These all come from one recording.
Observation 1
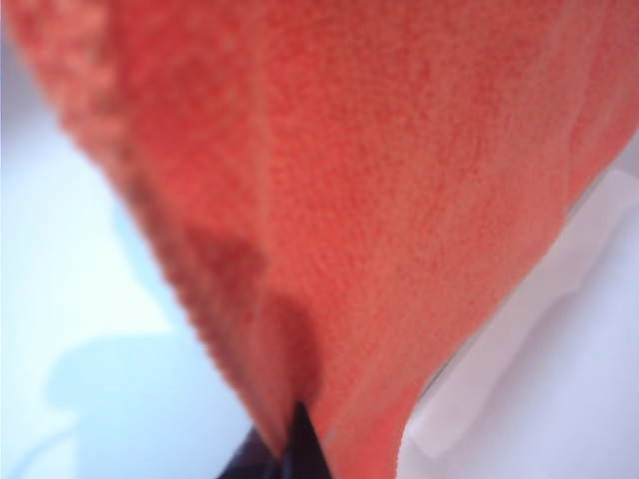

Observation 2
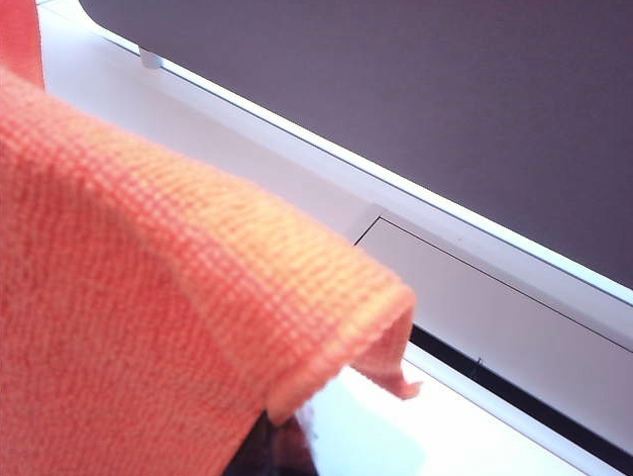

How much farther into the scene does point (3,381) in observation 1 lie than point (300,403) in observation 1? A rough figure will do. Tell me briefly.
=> Roughly 10 centimeters.
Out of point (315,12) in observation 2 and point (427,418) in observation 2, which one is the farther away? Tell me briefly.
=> Point (315,12) in observation 2 is deeper.
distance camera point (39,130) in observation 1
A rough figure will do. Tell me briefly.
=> It's roughly 24 centimeters from the lens.
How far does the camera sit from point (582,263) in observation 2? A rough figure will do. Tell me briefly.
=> It's roughly 35 centimeters from the lens.
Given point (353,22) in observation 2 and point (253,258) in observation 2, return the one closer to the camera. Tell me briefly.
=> Point (253,258) in observation 2 is closest.
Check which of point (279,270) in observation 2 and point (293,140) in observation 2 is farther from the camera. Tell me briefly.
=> I think point (293,140) in observation 2.
